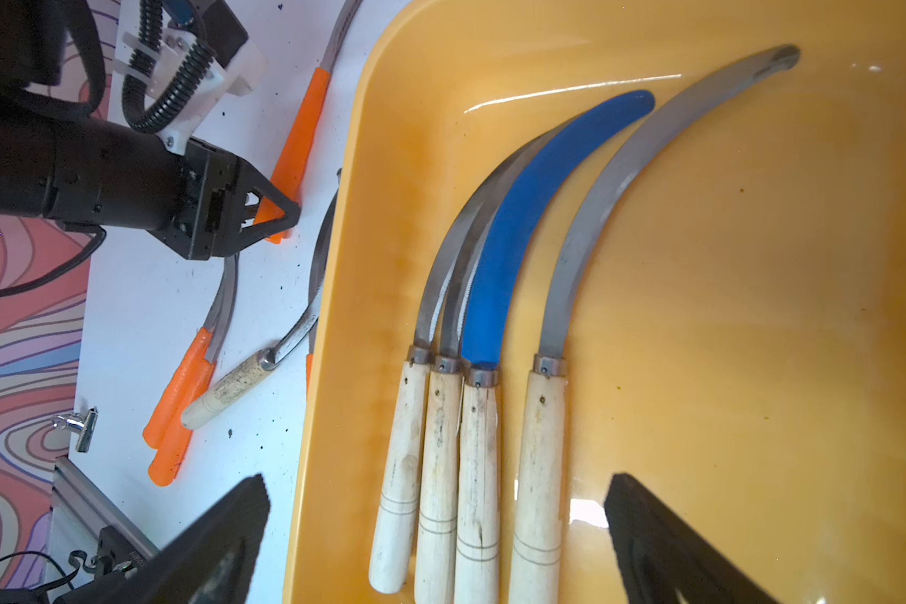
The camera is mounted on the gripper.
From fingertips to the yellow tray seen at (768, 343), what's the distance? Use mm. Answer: roughly 159 millimetres
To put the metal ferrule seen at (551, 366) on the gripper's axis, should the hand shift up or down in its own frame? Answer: down
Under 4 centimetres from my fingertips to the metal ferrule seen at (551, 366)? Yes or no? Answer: no
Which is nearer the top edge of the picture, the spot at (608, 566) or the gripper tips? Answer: the gripper tips
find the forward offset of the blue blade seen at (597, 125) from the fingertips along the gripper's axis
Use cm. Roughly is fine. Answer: roughly 15 centimetres
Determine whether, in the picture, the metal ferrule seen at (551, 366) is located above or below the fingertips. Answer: above
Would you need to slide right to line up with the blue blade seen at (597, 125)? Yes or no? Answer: yes
